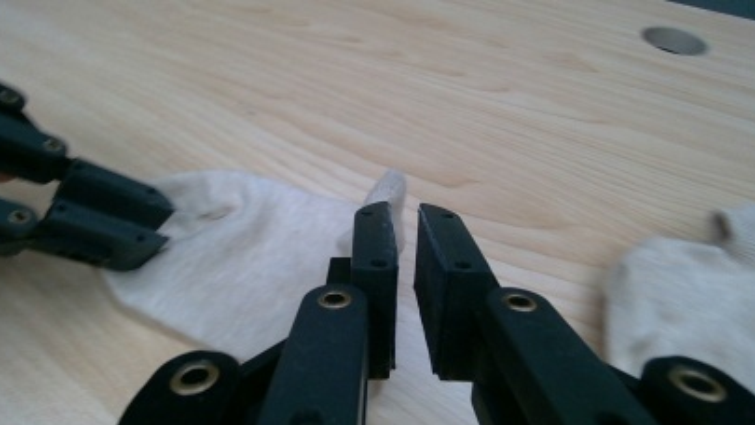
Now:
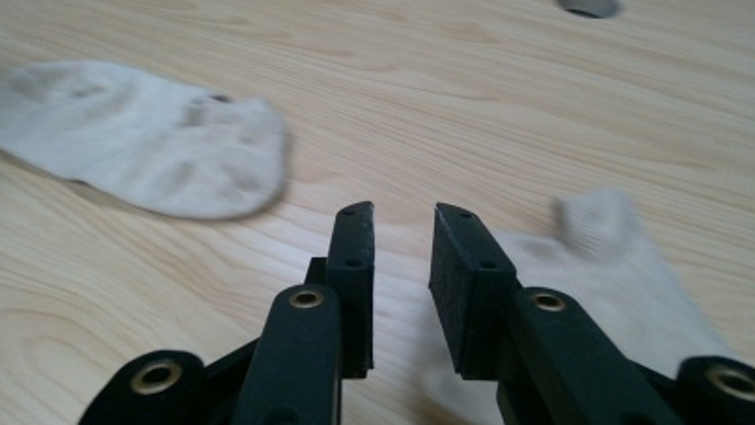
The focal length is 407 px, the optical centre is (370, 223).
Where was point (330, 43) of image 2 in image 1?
[442, 64]
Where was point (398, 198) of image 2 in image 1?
[537, 206]
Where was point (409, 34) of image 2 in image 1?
[512, 60]
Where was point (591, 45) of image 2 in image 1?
[685, 79]
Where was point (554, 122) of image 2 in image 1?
[666, 146]
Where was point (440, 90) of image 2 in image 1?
[554, 111]
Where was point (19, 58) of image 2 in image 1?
[157, 62]
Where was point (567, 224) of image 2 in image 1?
[730, 234]
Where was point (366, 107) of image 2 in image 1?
[488, 122]
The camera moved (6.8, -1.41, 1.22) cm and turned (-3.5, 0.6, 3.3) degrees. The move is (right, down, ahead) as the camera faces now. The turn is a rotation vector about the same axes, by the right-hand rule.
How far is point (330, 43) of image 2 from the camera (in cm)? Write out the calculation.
Same point in image 1: (442, 64)
Lens distortion: small
With the camera's turn undone = (442, 64) rotated by (3.5, -0.6, -3.3) degrees = (429, 31)
Parallax in x = 429 - 330 = 99 px
Pixels from centre = 429 - 370 = 59 px
Depth = (focal length · move right - pixels from centre · move ahead) / parallax = (407 · 6.8 - 59 · 1.22) / 99 = (2767.6 - 71.98) / 99 = 2695.62 / 99 = 27.2 cm
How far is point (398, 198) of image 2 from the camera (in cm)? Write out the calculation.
Same point in image 1: (537, 206)
Lens distortion: small
With the camera's turn undone = (537, 206) rotated by (3.5, -0.6, -3.3) degrees = (531, 172)
Parallax in x = 531 - 398 = 133 px
Pixels from centre = 531 - 370 = 161 px
Depth = (focal length · move right - pixels from centre · move ahead) / parallax = (407 · 6.8 - 161 · 1.22) / 133 = (2767.6 - 196.42) / 133 = 2571.18 / 133 = 19.3 cm
